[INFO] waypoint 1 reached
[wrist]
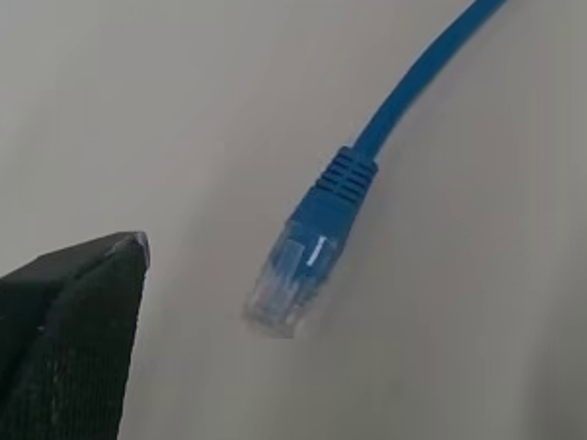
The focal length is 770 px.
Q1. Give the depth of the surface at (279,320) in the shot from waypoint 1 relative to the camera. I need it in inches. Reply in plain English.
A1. Roughly 6.0 inches from the viewpoint.

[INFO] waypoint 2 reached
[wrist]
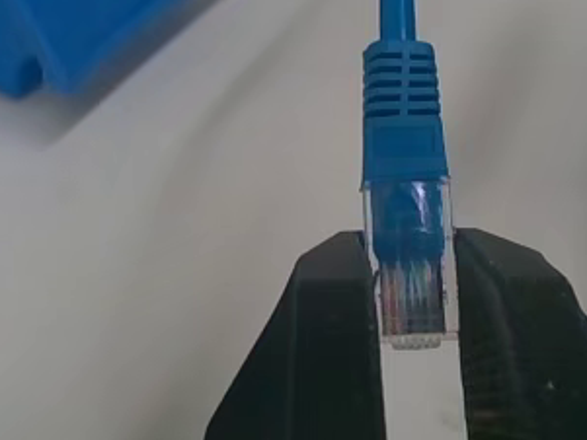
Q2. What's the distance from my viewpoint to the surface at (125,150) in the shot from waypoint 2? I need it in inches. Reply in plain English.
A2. Estimated at 9.6 inches.

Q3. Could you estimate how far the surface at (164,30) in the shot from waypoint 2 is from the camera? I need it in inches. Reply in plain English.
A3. It's roughly 11.5 inches from the lens.

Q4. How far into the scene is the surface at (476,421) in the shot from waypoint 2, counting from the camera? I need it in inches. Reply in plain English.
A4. It's roughly 3.1 inches from the lens.

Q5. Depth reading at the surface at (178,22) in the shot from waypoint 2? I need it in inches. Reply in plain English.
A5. That's 11.7 inches.

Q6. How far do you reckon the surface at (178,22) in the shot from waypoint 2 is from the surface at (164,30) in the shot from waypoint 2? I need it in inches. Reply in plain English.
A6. I'd say 0.3 inches.

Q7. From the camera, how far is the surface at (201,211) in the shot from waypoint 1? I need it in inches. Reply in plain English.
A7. Its depth is about 6.7 inches.

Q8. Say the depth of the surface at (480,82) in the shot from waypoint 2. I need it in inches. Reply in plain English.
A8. Around 12.7 inches.

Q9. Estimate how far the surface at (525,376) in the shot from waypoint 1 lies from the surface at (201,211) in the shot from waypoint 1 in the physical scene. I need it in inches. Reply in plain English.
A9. ~3.0 inches

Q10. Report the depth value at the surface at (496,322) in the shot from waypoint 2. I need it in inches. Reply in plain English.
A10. Roughly 2.9 inches from the viewpoint.

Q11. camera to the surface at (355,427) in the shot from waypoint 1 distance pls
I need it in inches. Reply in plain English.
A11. Roughly 5.8 inches from the viewpoint.

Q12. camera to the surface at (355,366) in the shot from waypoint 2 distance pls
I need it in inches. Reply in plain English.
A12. Roughly 2.7 inches from the viewpoint.

